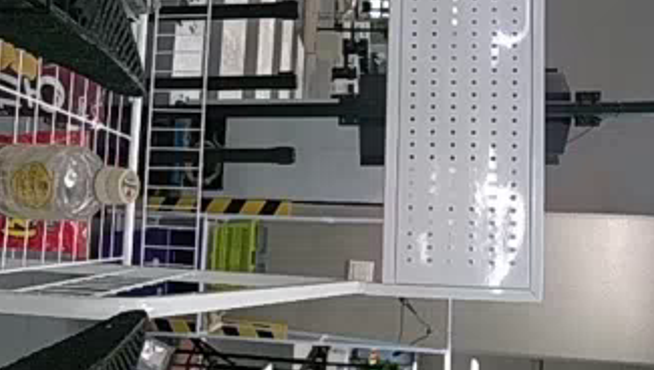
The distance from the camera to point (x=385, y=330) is 208 centimetres.
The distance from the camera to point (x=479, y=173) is 54 centimetres.
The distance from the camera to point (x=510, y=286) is 53 centimetres.
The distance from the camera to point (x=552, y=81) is 148 centimetres.
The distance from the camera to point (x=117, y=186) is 34 centimetres.
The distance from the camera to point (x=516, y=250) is 53 centimetres.
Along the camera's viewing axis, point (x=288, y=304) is 216 centimetres out.
